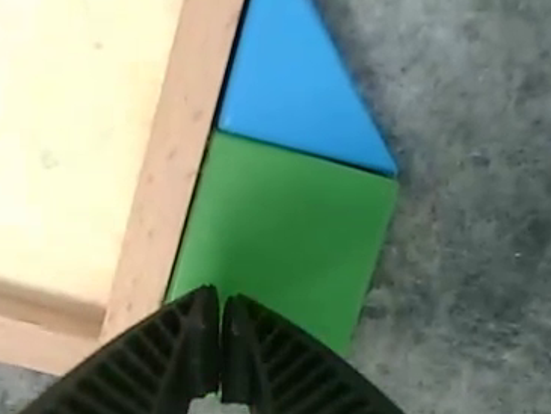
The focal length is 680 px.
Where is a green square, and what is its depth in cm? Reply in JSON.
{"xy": [280, 233], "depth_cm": 12.5}
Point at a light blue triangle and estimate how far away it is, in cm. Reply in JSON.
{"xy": [289, 70], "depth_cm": 12.0}
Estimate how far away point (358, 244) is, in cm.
12.6
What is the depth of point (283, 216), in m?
0.124
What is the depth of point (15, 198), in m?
0.131
